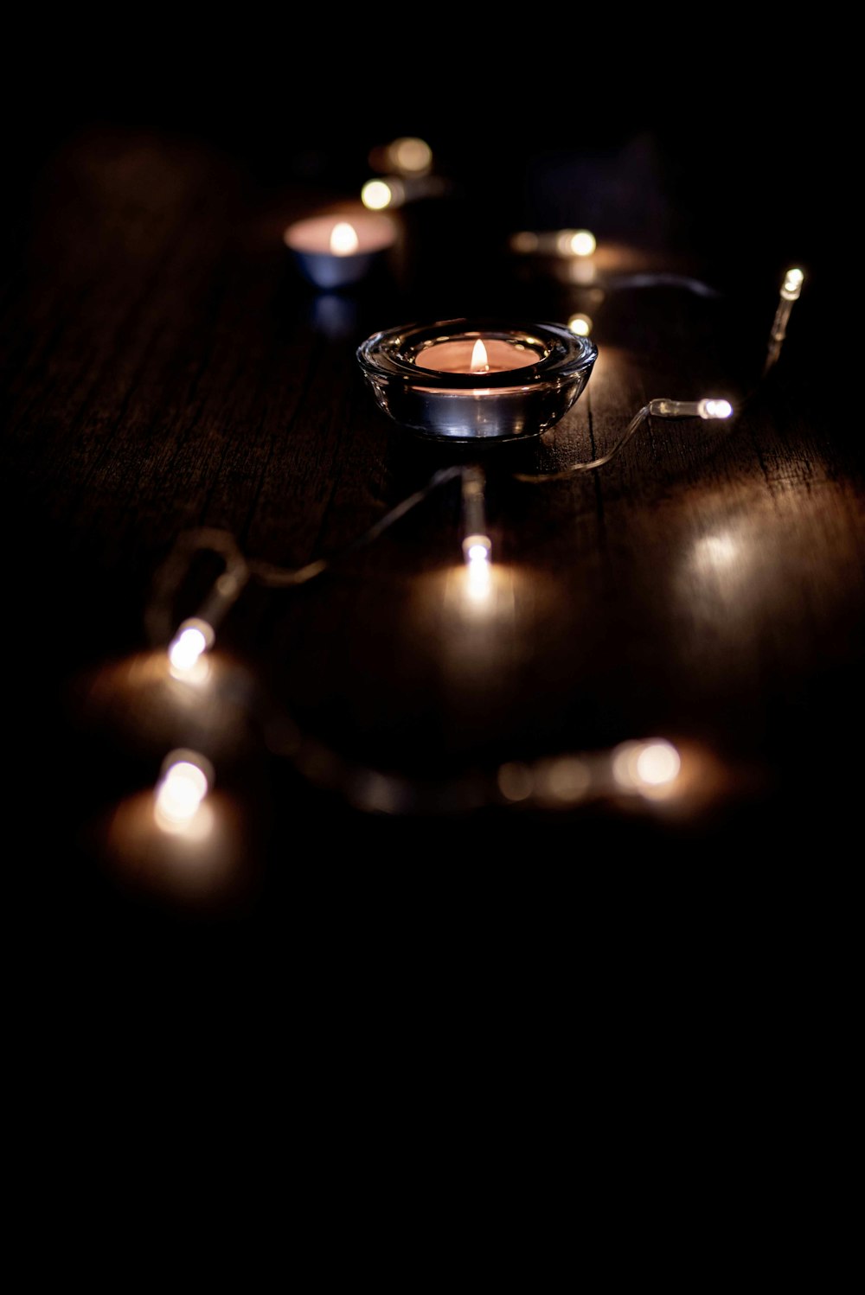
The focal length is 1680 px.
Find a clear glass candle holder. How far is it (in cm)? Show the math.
Position in the image: (477, 376)
Opposite edges: (365, 379), (588, 376)
Span in pixels = sqrt((588 - 365)**2 + (379 - 376)**2) = 223 px
Actual span ~ 6.5 cm
Distance = focal length * actual span / span in pixels = 1680 * 6.5 / 223 = 49.0 cm
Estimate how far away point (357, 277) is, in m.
0.690
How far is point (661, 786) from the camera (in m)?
0.387
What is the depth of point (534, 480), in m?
0.498
